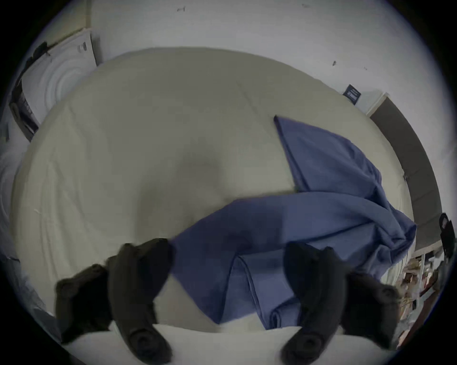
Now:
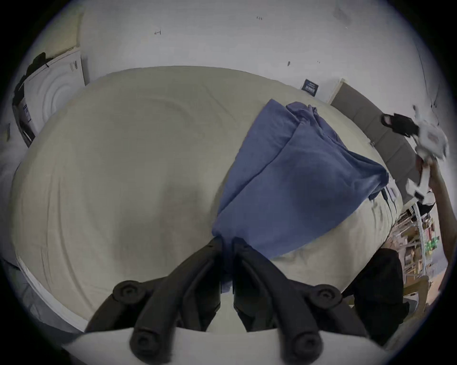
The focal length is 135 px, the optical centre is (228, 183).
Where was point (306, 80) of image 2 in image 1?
[350, 86]
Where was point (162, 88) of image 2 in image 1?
[174, 75]
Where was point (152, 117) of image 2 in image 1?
[143, 136]
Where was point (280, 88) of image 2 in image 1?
[324, 92]
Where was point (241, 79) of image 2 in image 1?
[281, 72]
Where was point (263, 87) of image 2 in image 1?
[308, 88]
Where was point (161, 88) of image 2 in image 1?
[172, 76]
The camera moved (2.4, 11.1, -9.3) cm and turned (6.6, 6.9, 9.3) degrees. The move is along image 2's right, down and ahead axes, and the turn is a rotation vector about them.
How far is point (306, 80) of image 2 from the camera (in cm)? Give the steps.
In image 1: (350, 86)
Lens distortion: too large to triangulate
Estimated depth ≈ 82.8 cm
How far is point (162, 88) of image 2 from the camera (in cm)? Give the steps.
In image 1: (174, 75)
Lens distortion: too large to triangulate
Estimated depth ≈ 32.5 cm
